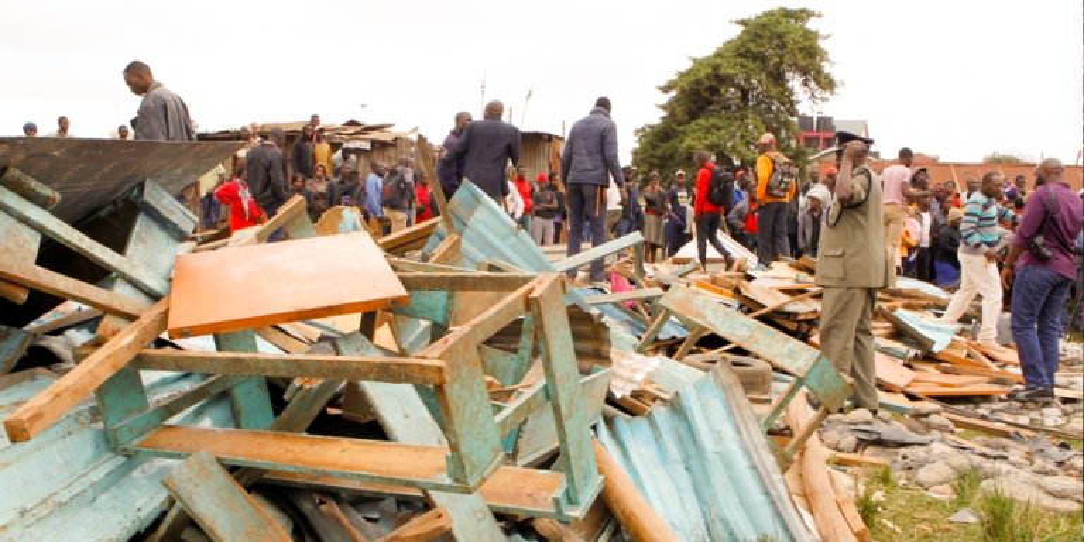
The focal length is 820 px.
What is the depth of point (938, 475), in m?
5.012
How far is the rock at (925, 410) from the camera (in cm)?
680.5
